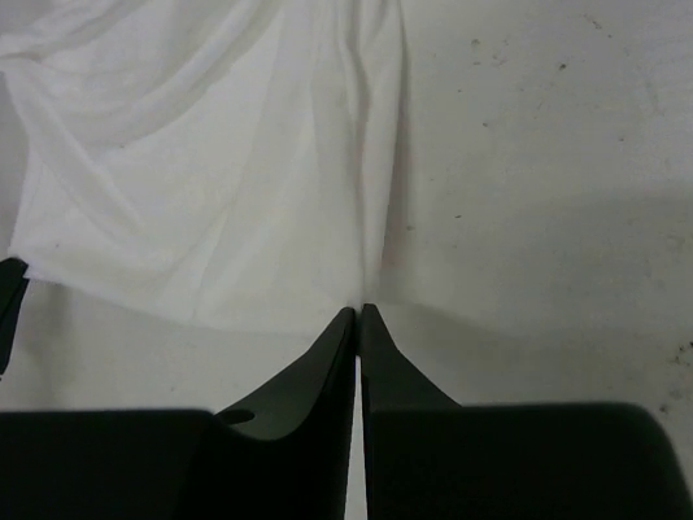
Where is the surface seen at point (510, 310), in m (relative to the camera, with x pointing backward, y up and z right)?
(-0.145, -0.015, 0.047)

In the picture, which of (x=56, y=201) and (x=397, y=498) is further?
(x=56, y=201)

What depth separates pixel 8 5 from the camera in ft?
1.35

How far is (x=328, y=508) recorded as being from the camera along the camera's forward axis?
66 mm

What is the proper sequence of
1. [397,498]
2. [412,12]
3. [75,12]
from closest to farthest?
[397,498], [412,12], [75,12]

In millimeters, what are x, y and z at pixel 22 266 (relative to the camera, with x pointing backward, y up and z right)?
(-368, -4, -226)

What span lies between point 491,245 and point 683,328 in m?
0.05

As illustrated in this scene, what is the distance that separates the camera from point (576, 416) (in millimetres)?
32

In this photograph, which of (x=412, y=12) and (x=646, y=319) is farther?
(x=412, y=12)

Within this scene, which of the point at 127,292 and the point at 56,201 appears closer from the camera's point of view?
the point at 127,292

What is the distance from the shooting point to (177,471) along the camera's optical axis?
32mm

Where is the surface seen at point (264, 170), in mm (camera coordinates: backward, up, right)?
(-209, 36, -33)

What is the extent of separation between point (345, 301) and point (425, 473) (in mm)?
153

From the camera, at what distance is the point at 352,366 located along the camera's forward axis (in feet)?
0.32

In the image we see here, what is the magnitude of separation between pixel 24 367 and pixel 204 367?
34.7cm

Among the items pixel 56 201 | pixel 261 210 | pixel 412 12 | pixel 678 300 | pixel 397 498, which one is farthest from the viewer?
pixel 56 201

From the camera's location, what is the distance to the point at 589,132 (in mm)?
124

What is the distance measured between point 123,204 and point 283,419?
261mm

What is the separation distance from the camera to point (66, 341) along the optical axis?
0.41 meters

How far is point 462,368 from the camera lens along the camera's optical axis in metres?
0.16

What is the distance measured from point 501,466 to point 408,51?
150 millimetres

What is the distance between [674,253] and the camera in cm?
11.4

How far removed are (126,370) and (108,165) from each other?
0.13m
